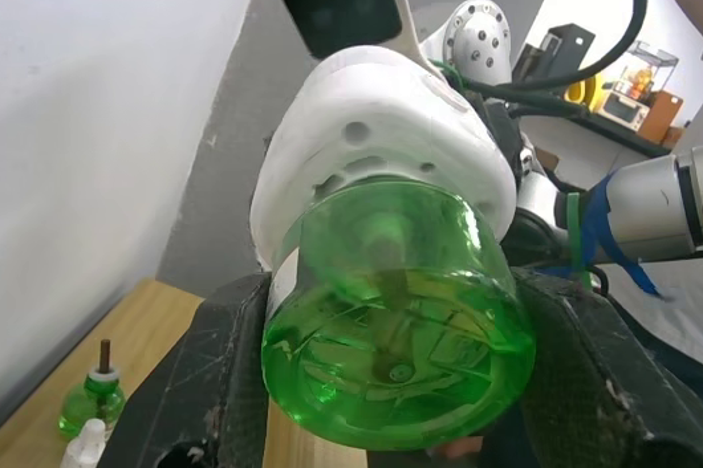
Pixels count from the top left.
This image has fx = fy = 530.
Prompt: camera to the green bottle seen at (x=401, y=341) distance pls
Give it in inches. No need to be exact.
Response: Approximately 3 inches.

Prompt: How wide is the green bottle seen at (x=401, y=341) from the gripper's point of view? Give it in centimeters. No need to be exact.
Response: 4 centimeters

